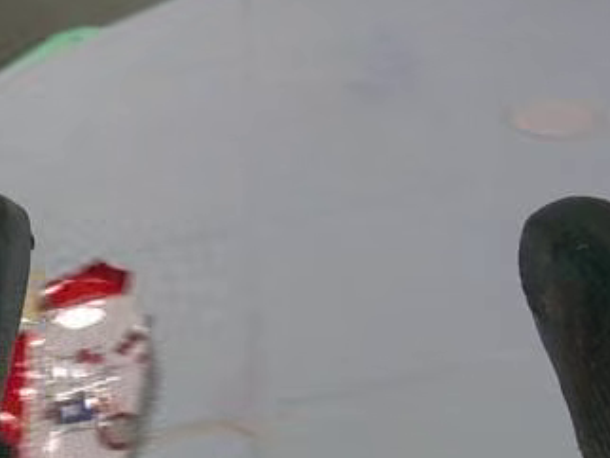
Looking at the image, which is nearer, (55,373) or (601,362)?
(601,362)

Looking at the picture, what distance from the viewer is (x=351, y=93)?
0.493m

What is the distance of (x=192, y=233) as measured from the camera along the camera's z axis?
0.373m

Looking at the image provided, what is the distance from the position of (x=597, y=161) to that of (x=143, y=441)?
268 mm

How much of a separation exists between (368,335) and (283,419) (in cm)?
5.2

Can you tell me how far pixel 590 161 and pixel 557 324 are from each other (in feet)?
1.084

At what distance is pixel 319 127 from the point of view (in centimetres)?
45.6

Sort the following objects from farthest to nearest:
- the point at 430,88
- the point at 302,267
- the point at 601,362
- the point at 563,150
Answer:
the point at 430,88, the point at 563,150, the point at 302,267, the point at 601,362

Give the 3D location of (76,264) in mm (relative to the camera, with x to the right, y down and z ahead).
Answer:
(-108, 17, 357)

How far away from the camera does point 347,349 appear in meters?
0.299

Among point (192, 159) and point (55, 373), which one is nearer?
point (55, 373)

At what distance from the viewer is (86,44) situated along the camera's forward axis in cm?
64.0

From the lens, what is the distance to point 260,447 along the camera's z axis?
0.862ft

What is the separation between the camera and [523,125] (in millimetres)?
440

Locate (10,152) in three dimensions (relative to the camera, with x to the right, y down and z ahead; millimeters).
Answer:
(-183, -48, 461)

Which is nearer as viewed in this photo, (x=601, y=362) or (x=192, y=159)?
(x=601, y=362)

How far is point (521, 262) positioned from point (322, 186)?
294 millimetres

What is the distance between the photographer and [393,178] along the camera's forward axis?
0.403 meters

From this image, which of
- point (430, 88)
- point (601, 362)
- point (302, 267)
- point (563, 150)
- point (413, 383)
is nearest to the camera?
point (601, 362)

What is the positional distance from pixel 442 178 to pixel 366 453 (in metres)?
0.180

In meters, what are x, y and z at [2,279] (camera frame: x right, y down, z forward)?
(-0.036, 0.006, 0.090)

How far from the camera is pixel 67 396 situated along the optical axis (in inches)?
11.21

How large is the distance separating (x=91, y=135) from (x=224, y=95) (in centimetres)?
9.2
